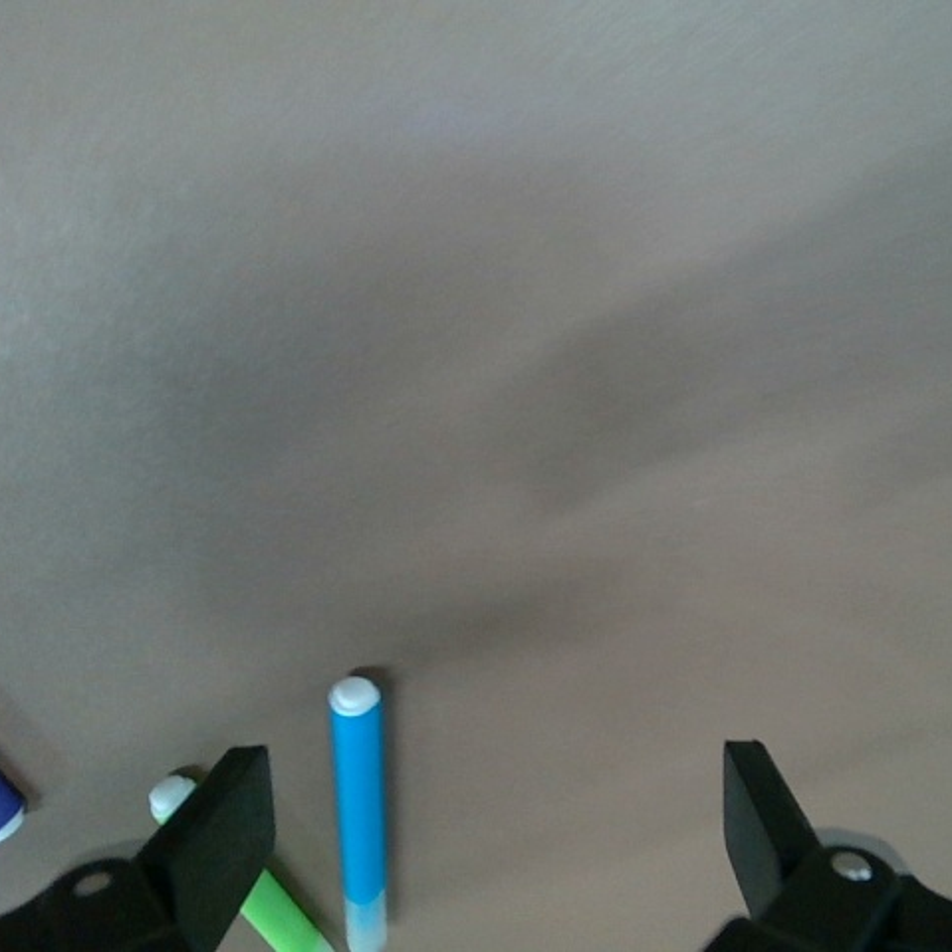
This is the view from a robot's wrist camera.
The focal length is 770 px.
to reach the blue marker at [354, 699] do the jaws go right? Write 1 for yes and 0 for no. 0
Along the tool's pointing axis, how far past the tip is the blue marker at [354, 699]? 8.6 centimetres more.
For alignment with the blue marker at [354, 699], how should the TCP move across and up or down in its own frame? You'd move 5.3 centimetres to the left and 2.3 centimetres down.
